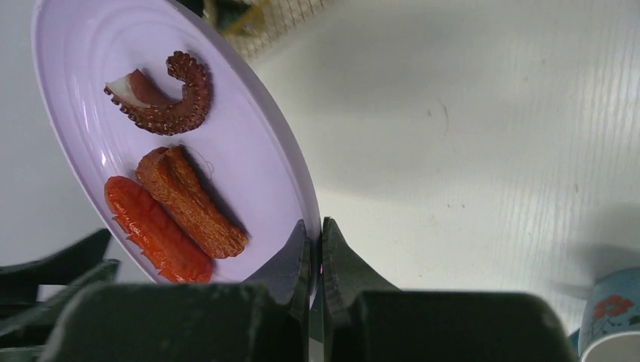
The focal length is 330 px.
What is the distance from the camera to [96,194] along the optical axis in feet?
0.692

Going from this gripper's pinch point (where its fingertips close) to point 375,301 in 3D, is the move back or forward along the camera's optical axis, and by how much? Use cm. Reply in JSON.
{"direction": "back", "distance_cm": 11.7}

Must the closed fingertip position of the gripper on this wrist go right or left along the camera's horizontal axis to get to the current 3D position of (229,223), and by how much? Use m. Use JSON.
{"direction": "left", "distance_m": 0.049}

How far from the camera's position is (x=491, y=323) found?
0.102 ft

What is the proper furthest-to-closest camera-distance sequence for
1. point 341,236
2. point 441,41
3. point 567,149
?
1. point 441,41
2. point 567,149
3. point 341,236

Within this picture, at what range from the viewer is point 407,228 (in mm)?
383

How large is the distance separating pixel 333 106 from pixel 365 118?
0.146 ft

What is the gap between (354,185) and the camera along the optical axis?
409mm

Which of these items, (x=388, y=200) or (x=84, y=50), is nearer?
(x=84, y=50)

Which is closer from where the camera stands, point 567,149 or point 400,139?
point 567,149

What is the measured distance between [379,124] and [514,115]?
133mm

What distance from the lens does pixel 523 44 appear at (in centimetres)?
26.9

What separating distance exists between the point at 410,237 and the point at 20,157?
64.9 cm

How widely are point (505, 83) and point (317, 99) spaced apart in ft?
0.676

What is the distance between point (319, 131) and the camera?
1.368 feet

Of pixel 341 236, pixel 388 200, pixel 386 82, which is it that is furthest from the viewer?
pixel 388 200

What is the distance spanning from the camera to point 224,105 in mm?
146

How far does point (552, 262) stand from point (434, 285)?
125mm

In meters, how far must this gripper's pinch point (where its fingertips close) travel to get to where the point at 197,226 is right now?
0.073

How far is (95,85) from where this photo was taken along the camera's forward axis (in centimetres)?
17.8

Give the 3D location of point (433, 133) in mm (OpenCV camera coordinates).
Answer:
(116, -52, 334)

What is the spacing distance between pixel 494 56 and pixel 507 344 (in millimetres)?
314

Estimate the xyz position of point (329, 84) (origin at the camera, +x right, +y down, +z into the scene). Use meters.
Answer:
(0.010, -0.119, 0.389)

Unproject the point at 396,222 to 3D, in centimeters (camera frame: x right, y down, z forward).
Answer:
(9.1, 4.6, 39.0)

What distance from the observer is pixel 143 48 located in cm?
15.0

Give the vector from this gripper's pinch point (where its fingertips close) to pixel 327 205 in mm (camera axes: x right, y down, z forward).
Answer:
(11, 11, 295)

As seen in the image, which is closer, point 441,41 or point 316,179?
point 441,41
